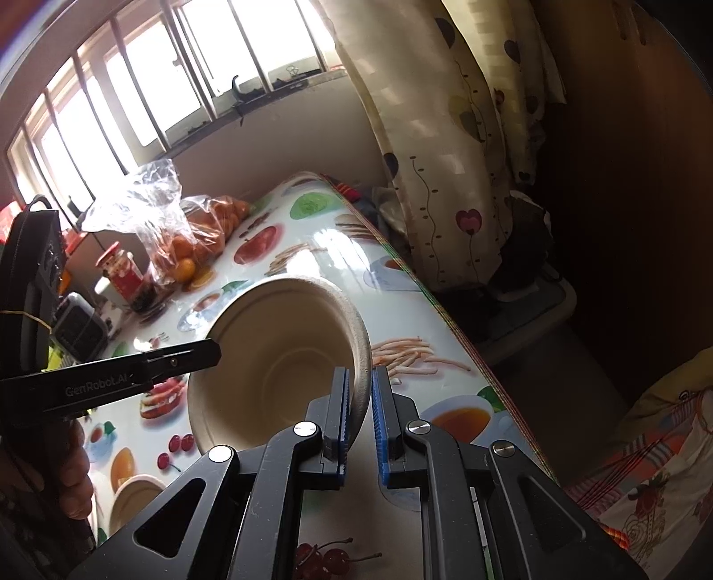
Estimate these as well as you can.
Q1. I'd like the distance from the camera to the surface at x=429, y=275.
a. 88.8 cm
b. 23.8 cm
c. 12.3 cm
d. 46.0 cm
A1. d

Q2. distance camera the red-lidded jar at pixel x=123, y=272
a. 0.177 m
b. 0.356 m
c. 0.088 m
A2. b

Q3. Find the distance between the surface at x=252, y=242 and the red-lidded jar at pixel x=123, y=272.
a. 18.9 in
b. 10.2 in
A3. b

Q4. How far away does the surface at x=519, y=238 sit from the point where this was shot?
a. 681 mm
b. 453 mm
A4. b

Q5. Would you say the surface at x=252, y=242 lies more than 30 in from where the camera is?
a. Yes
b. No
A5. b

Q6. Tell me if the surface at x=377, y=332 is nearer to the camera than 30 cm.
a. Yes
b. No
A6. a

